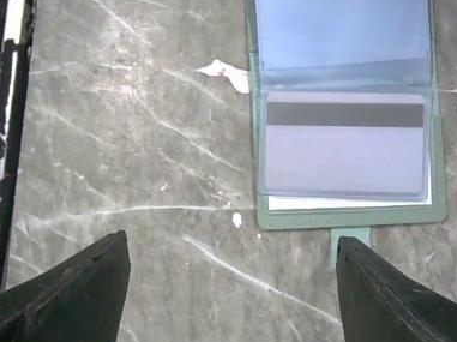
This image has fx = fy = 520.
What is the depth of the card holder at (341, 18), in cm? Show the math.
True size: about 10.3 cm
Opposite edges: (250, 98), (436, 85)
Size in pixels = sqrt((436 - 250)^2 + (98 - 85)^2) = 186 px
Depth = focal length * true size / size in pixels = 520 * 10.3 / 186 = 28.8 cm
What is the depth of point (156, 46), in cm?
30.6
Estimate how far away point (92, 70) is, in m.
0.31
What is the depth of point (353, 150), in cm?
28.7
